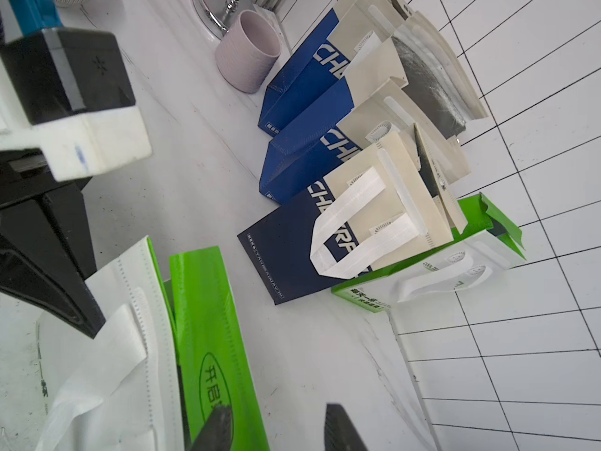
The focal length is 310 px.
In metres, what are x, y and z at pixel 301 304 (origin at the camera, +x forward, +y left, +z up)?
(0.528, 0.000, -0.126)

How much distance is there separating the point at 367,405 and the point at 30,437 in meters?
0.481

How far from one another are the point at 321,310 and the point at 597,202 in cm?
42.5

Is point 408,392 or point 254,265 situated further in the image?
point 408,392

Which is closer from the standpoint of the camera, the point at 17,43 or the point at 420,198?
the point at 17,43

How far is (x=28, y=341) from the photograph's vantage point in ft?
0.931

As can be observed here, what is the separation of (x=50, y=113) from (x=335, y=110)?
38.6 cm

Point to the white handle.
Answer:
(96,401)

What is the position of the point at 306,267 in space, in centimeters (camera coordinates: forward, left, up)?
(42.0, -0.6, -5.4)

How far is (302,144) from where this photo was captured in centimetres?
48.9

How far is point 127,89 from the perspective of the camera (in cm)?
13.0

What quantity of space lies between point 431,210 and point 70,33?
0.302m

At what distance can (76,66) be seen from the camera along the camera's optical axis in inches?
4.42

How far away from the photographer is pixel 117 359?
0.480 ft

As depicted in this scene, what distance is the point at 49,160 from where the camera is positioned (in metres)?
0.120

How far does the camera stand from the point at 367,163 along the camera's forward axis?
0.342 m

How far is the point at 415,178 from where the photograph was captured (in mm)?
319

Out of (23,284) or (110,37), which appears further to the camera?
(23,284)
